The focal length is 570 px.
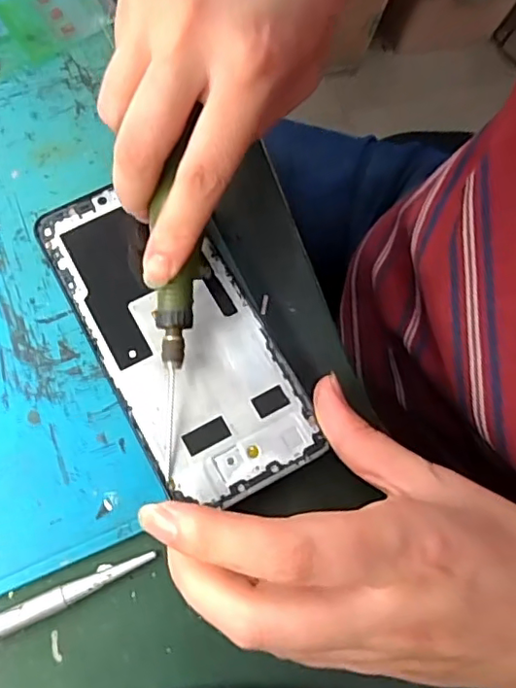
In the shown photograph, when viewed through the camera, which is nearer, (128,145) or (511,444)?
(128,145)

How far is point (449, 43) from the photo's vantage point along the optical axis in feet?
4.321

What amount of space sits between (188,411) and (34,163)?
153 mm

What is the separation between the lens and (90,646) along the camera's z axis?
0.220 m

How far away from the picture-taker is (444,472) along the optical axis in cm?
23.7

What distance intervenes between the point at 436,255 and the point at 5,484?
0.887ft

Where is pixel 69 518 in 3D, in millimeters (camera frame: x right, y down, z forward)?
(-80, 73, 233)

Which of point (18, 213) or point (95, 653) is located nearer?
point (95, 653)

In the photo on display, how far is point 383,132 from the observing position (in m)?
1.151

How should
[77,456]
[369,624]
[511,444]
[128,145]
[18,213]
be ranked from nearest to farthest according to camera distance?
[369,624] < [128,145] < [77,456] < [18,213] < [511,444]

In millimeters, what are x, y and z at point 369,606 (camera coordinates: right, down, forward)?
(33, 83, 189)

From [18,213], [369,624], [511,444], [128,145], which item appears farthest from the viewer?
[511,444]

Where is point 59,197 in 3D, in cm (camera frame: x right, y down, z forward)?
(-10.2, -7.4, 27.9)

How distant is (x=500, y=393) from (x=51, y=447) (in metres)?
0.232

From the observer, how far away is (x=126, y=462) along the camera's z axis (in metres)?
0.245

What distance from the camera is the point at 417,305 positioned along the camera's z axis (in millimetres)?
367

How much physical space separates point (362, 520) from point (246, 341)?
100mm

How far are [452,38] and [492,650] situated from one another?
1383 mm

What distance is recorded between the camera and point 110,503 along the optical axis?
0.237 m

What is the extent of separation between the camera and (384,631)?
0.193m

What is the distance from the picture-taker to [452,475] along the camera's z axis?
0.236 meters

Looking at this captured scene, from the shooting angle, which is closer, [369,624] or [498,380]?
[369,624]

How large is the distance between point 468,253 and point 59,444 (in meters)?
0.246
